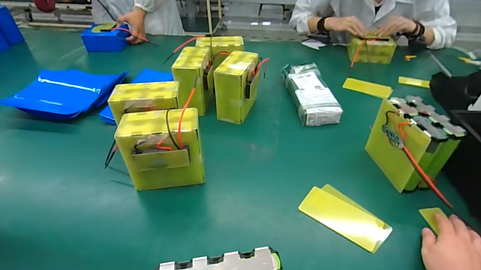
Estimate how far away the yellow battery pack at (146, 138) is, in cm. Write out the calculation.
Edges: (118, 148), (200, 139)
Actual size ≈ 16.4 cm
Size in the image = √((200 - 118)² + (148 - 139)²) = 82 px
Focal length ≈ 260 px
Depth = focal length · actual size / size in the image = 260 · 16.4 / 82 = 52.0 cm
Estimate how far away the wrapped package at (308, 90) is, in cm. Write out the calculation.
Edges: (299, 64), (325, 125)
Actual size ≈ 19.7 cm
Size in the image = √((325 - 299)² + (125 - 64)²) = 66 px
Depth = focal length · actual size / size in the image = 260 · 19.7 / 66 = 77.6 cm
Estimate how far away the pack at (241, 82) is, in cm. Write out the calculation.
Edges: (245, 51), (223, 121)
Actual size ≈ 19.9 cm
Size in the image = √((245 - 223)² + (121 - 51)²) = 73 px
Depth = focal length · actual size / size in the image = 260 · 19.9 / 73 = 70.9 cm
